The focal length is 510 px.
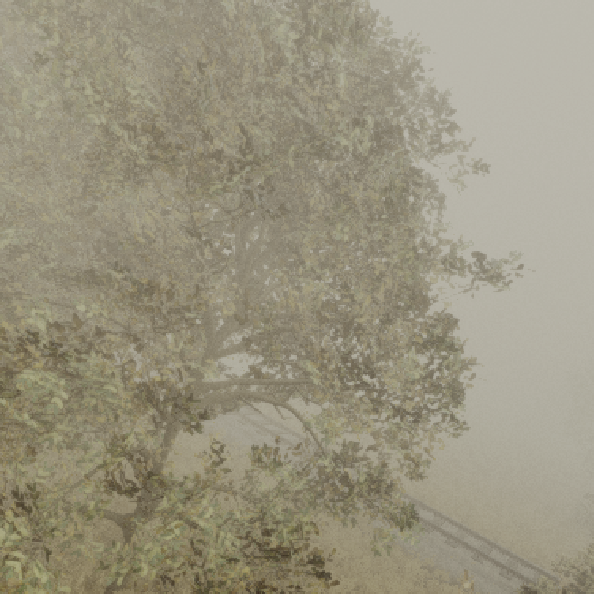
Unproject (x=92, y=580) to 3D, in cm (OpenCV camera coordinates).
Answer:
(-385, 554, 1034)

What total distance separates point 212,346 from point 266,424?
14063 mm

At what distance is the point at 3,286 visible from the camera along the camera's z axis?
9803mm

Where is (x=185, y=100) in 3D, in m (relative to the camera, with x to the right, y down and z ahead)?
(-1.44, -2.68, 7.47)

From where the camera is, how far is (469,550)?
1624 centimetres

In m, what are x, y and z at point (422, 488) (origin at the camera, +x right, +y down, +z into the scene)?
(5.91, 8.96, 22.38)

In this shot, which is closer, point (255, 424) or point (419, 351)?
point (419, 351)

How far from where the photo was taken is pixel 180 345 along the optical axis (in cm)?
966

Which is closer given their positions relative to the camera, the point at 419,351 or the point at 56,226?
the point at 419,351

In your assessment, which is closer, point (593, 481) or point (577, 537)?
point (577, 537)

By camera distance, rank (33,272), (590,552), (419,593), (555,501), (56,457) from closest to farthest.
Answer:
1. (33,272)
2. (590,552)
3. (419,593)
4. (56,457)
5. (555,501)

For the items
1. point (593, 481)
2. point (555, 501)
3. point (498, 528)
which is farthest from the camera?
point (593, 481)

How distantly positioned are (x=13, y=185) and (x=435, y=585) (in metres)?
13.8

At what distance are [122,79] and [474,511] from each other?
22.7 m

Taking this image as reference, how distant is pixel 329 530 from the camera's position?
15.7 meters

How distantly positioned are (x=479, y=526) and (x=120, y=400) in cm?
1687

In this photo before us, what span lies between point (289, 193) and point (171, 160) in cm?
332

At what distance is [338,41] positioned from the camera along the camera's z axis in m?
6.15

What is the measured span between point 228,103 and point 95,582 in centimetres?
932

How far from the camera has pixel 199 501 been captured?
7.73m
